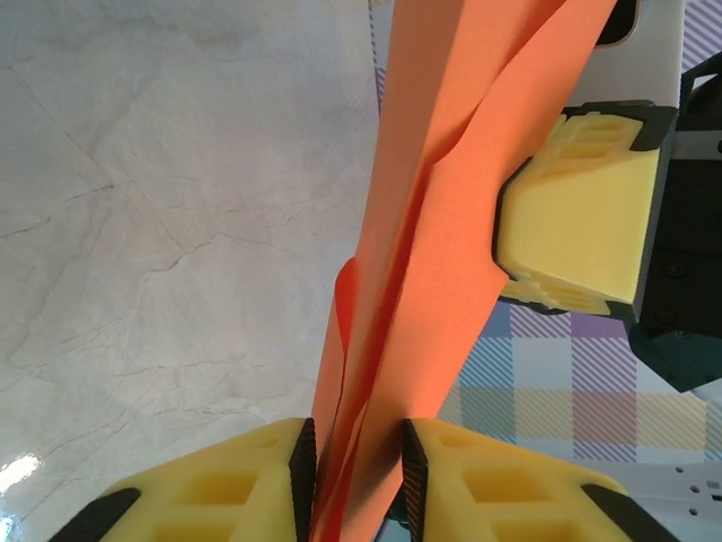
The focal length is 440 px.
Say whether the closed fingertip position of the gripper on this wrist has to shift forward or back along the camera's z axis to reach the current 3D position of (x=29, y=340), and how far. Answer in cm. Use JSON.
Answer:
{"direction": "forward", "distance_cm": 8.0}

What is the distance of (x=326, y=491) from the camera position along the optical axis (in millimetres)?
89

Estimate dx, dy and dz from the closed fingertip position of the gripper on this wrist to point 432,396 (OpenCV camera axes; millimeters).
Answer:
(16, -8, 3)

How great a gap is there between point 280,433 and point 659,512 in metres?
0.399

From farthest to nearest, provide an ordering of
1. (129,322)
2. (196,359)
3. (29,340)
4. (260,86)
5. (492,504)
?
(260,86)
(196,359)
(129,322)
(29,340)
(492,504)

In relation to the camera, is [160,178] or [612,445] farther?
[612,445]

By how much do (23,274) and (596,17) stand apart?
20.2cm

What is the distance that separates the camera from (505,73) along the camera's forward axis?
7.3cm

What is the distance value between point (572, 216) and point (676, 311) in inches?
3.02

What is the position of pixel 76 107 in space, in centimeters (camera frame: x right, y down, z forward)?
(-12.3, -7.3, 19.4)

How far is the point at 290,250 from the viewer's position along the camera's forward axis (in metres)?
0.373

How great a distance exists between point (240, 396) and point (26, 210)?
175 millimetres

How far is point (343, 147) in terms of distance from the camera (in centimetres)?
49.7

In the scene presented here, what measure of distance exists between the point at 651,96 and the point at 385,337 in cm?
12.7

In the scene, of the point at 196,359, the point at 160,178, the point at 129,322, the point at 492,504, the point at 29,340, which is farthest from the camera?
the point at 196,359

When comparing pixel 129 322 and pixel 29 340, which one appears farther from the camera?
pixel 129 322

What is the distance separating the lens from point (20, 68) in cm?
17.3

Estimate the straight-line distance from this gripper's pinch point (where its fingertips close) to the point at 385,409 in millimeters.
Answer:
13

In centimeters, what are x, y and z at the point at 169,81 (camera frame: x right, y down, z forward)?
(-10.5, -10.8, 24.8)

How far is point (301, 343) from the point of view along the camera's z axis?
387 millimetres

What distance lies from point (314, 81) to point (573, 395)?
0.578 meters

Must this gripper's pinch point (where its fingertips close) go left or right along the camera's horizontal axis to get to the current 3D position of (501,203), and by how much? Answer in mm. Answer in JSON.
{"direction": "right", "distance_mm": 28}

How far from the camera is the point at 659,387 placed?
2.038 feet

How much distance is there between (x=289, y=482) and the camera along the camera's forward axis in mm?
66

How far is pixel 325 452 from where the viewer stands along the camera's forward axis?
9.0 centimetres

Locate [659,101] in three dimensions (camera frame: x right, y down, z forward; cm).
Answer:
(9.6, -5.4, 13.8)

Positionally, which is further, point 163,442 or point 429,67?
point 163,442
